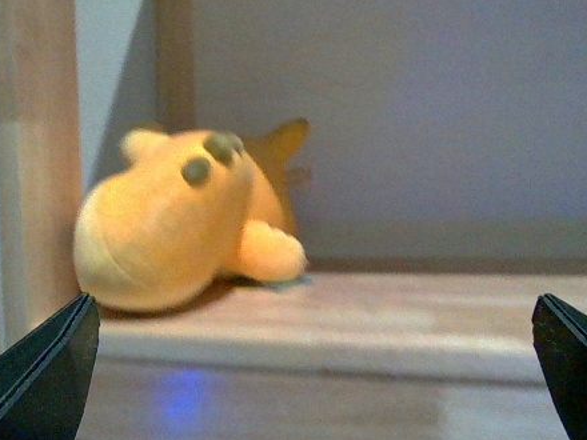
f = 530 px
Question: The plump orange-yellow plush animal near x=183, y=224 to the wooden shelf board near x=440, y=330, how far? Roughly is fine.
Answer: 15 centimeters

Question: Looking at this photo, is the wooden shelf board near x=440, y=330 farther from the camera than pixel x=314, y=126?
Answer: no

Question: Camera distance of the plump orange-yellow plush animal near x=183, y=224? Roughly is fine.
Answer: 30 centimeters

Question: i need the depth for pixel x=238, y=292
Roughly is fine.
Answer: 37 centimeters

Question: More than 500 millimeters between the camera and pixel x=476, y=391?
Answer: no

